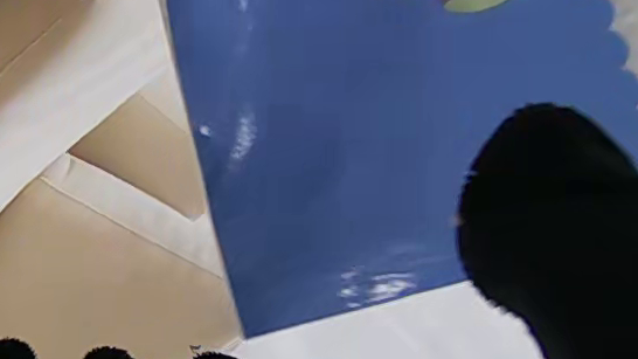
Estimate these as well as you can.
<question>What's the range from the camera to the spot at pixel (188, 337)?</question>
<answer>The camera is separated from the spot at pixel (188, 337) by 20.2 inches.</answer>
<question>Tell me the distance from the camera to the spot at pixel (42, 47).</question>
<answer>Looking through the camera, the spot at pixel (42, 47) is about 19.4 inches away.</answer>
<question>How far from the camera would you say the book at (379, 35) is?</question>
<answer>Relative to the camera, the book at (379, 35) sits at a depth of 6.5 inches.</answer>
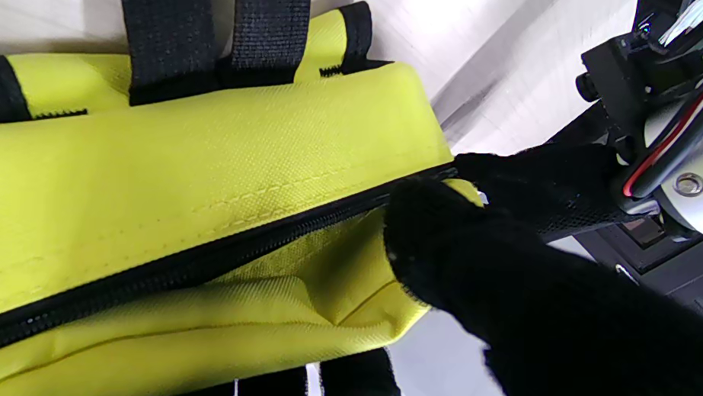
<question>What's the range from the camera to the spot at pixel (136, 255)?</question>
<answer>The camera is separated from the spot at pixel (136, 255) by 3.8 inches.</answer>
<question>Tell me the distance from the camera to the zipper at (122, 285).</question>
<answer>Looking through the camera, the zipper at (122, 285) is about 3.7 inches away.</answer>
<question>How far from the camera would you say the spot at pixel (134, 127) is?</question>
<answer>Relative to the camera, the spot at pixel (134, 127) sits at a depth of 4.0 inches.</answer>
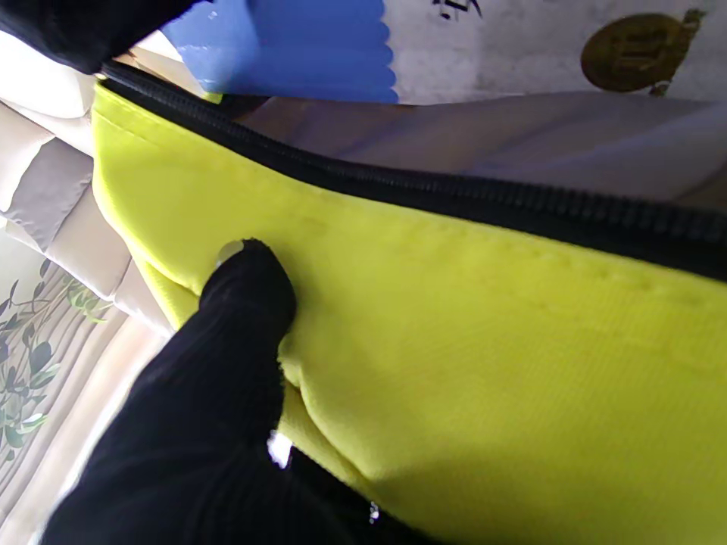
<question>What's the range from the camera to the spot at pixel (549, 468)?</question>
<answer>The camera is separated from the spot at pixel (549, 468) by 2.9 inches.</answer>
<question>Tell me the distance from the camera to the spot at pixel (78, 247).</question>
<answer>Looking through the camera, the spot at pixel (78, 247) is about 26.0 inches away.</answer>
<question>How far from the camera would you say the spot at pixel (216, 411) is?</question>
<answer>Relative to the camera, the spot at pixel (216, 411) sits at a depth of 2.5 inches.</answer>
